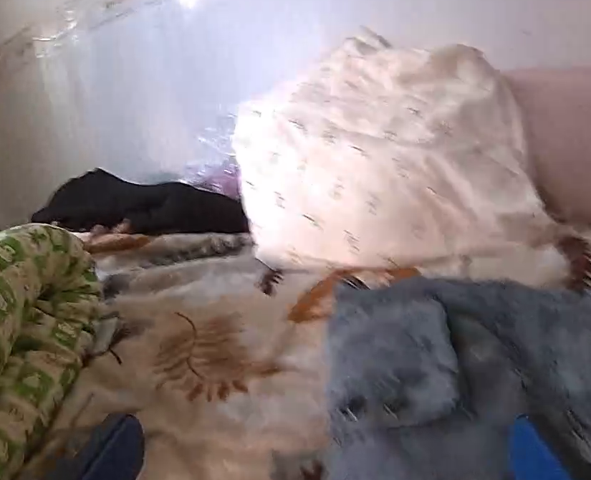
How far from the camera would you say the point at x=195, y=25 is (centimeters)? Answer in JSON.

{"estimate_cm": 82.8}

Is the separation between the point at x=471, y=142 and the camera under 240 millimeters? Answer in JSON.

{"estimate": false}

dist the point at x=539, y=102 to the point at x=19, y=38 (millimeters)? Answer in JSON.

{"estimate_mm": 1154}

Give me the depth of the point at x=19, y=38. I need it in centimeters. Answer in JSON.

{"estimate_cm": 88.1}

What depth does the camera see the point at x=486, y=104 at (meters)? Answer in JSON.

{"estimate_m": 0.538}

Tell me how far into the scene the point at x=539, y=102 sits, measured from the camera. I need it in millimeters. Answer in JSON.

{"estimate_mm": 560}

